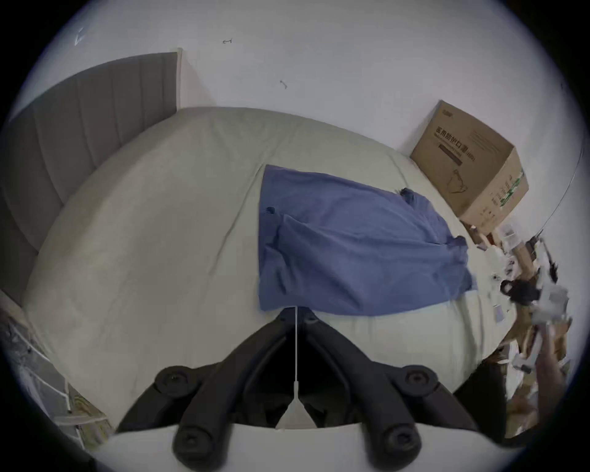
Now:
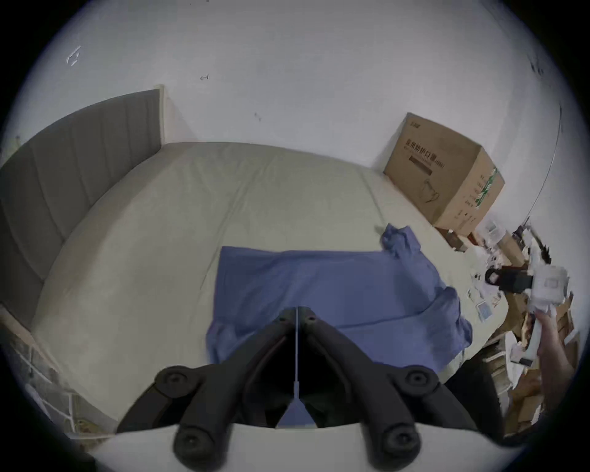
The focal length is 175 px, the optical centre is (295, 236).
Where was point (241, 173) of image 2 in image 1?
[266, 137]
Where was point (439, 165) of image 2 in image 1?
[470, 157]
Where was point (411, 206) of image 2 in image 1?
[438, 194]
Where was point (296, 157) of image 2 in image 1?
[323, 129]
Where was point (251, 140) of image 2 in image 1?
[275, 108]
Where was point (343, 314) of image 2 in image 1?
[384, 301]
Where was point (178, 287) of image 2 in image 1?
[188, 258]
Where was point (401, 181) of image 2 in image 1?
[428, 167]
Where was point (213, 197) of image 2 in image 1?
[235, 158]
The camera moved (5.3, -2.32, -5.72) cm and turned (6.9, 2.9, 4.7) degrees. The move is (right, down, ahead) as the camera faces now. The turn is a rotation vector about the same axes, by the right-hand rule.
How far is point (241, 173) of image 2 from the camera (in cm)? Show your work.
In image 1: (266, 137)
Lens distortion: too large to triangulate
Depth by eye ≈ 60.8 cm
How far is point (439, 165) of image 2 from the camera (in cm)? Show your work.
In image 1: (470, 157)
Lens distortion: too large to triangulate
Depth by eye ≈ 66.2 cm
